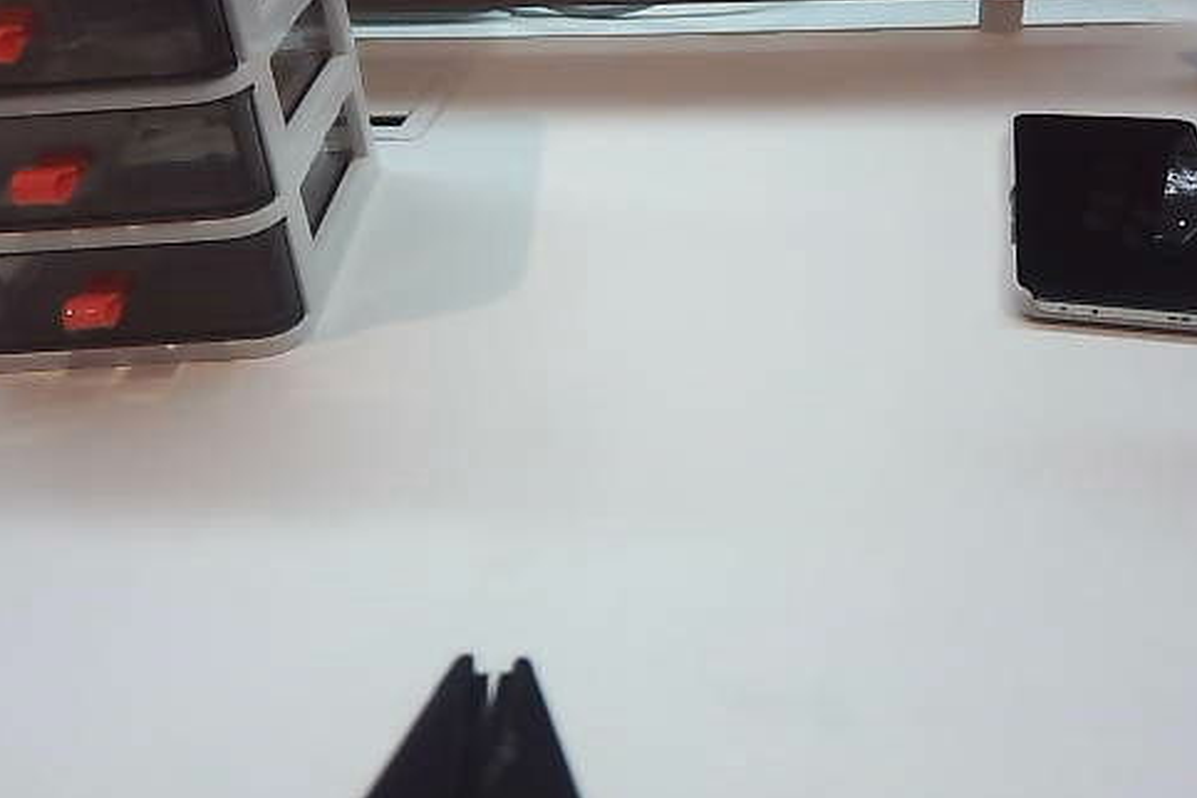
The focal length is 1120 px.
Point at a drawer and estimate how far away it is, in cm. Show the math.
Location: (182, 159)
Opposite edges: (68, 114), (79, 227)
Size in pixels = √((79 − 68)² + (227 − 114)²) = 114 px
True size ≈ 4.0 cm
Distance = focal length × true size / size in pixels = 1120 × 4.0 / 114 = 39.3 cm
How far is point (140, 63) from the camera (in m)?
0.36
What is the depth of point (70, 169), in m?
0.37
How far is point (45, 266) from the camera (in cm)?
39.7
